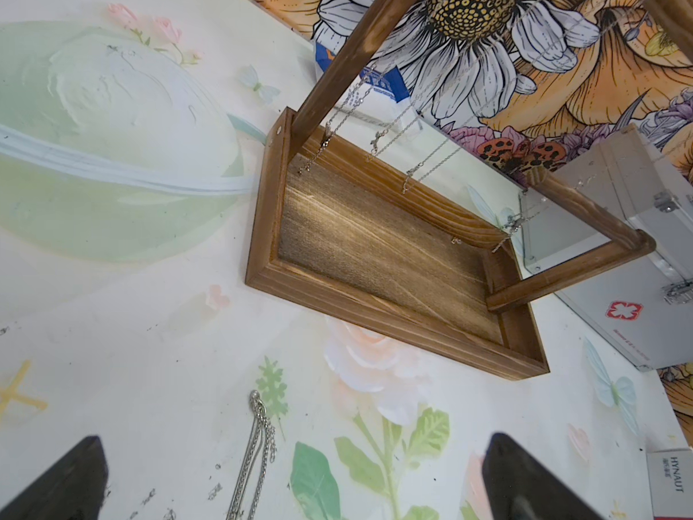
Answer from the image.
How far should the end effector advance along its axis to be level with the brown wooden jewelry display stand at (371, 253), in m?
0.253 metres along the approach axis.
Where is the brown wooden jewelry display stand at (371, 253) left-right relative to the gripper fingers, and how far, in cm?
For the brown wooden jewelry display stand at (371, 253): 6.6 centimetres to the right.
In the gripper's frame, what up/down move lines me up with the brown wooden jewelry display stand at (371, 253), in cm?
The up/down offset of the brown wooden jewelry display stand at (371, 253) from the tool axis, in the gripper's own frame, is 8.3 centimetres down.
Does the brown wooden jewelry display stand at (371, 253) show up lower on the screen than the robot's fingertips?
No.
